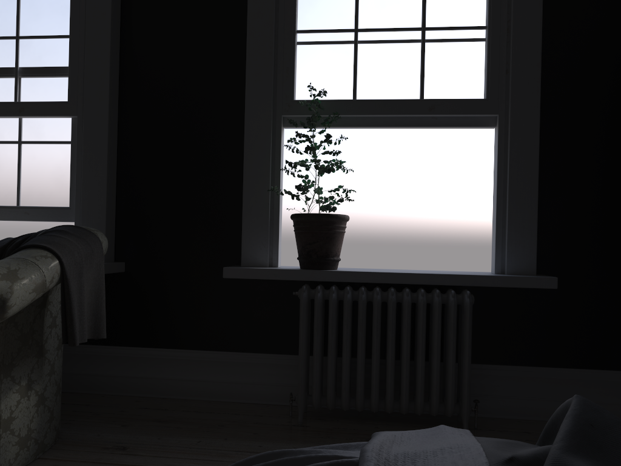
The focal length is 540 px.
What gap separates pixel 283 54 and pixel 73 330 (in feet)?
7.05

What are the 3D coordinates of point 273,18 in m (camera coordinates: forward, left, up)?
(3.47, 0.24, 1.45)

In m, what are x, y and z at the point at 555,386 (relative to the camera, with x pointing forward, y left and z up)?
(3.37, -1.54, -0.90)

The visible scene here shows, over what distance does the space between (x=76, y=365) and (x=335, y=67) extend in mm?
2690

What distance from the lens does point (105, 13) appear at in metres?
3.61

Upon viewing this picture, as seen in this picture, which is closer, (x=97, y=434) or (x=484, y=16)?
(x=97, y=434)

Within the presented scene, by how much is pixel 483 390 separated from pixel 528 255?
0.90 m

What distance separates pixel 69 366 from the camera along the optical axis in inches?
148

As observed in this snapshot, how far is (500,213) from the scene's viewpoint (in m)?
3.33

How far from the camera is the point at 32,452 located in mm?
2535

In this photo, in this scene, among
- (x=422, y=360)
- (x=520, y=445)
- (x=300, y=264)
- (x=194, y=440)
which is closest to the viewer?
(x=520, y=445)

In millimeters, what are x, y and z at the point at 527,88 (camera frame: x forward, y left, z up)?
(3288, -1330, 950)

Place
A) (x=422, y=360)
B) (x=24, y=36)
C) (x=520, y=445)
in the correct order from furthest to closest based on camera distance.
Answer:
(x=24, y=36)
(x=422, y=360)
(x=520, y=445)

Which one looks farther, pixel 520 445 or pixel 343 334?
pixel 343 334

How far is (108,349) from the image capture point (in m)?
3.73

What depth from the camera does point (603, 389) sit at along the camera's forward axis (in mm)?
3342

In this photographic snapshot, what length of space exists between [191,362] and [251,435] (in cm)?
87

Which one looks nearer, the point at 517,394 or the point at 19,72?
the point at 517,394

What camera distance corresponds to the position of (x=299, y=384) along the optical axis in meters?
3.19

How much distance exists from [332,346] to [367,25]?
6.70ft

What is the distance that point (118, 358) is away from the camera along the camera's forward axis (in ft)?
12.2

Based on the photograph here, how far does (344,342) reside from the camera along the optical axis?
3.17 meters

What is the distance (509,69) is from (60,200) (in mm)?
3105
